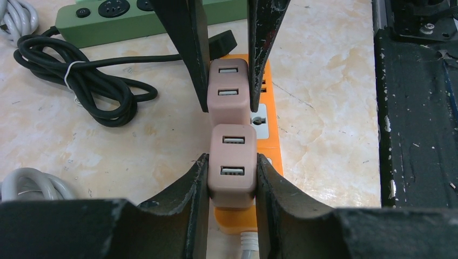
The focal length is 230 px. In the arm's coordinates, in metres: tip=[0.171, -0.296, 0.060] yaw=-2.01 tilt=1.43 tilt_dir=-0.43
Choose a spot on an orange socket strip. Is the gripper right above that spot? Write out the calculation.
Orange socket strip: at (236, 221)
Spot straight below the gripper: (232, 159)
Offset right in the picture ≈ 0.001 m
Offset up in the picture ≈ -0.034 m
Picture right, in the arm's axes = (cos(yaw), sin(yaw)) = (cos(-2.01), sin(-2.01)) = (-0.425, -0.905)
Picture up, in the arm's axes = (-sin(yaw), cos(yaw)) = (0.905, -0.425)
Move = offset right * picture right + offset up * picture up = 0.001 * (-0.425, -0.905) + (-0.034) * (0.905, -0.425) = (-0.031, 0.014) m
Target = tip + move = (0.171, -0.296) + (-0.031, 0.014) = (0.140, -0.282) m
Distance to move = sqrt((-0.031)^2 + 0.014^2) = 0.034 m
Lined up (within 0.02 m)? 0.034 >= 0.02, so no
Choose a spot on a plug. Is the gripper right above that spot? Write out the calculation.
Plug: at (233, 161)
Spot straight below the gripper: (232, 159)
Offset right in the picture ≈ 0.002 m
Offset up in the picture ≈ -0.012 m
Picture right, in the arm's axes = (cos(yaw), sin(yaw)) = (cos(-2.01), sin(-2.01)) = (-0.425, -0.905)
Picture up, in the arm's axes = (-sin(yaw), cos(yaw)) = (0.905, -0.425)
Move = offset right * picture right + offset up * picture up = 0.002 * (-0.425, -0.905) + (-0.012) * (0.905, -0.425) = (-0.012, 0.003) m
Target = tip + move = (0.171, -0.296) + (-0.012, 0.003) = (0.159, -0.293) m
Distance to move = sqrt((-0.012)^2 + 0.003^2) = 0.012 m
Lined up (within 0.02 m)? 0.012 < 0.02, so yes
